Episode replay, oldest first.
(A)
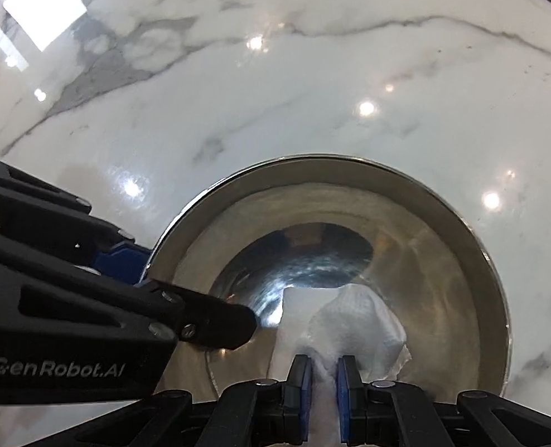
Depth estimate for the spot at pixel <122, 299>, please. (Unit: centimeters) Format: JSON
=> {"answer_cm": 10.3}
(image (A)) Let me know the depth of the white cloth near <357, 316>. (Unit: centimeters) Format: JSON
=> {"answer_cm": 14.0}
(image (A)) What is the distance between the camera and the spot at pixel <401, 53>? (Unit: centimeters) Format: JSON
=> {"answer_cm": 24.9}
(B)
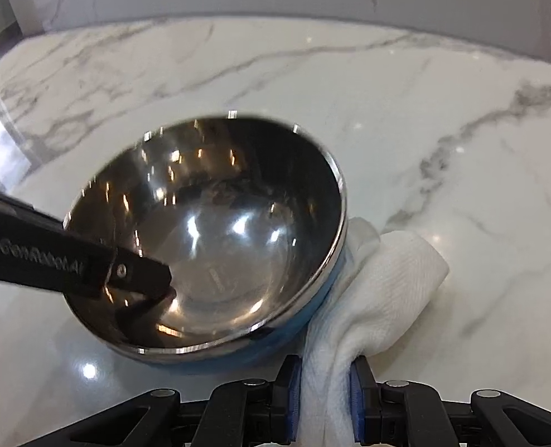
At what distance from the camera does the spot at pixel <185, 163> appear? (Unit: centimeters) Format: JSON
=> {"answer_cm": 19.5}
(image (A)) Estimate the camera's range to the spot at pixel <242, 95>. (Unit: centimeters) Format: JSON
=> {"answer_cm": 25.1}
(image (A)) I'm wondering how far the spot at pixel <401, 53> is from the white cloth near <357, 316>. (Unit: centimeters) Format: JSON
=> {"answer_cm": 18.8}
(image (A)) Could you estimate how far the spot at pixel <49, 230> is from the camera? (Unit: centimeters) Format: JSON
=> {"answer_cm": 13.7}
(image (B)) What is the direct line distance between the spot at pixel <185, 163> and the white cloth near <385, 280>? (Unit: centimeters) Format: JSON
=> {"answer_cm": 10.8}
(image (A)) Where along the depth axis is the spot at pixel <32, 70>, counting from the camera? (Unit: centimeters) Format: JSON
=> {"answer_cm": 29.7}
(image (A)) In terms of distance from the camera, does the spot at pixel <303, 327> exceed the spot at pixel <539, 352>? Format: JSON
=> {"answer": false}
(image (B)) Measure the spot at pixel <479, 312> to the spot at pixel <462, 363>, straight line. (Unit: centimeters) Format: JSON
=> {"answer_cm": 3.2}
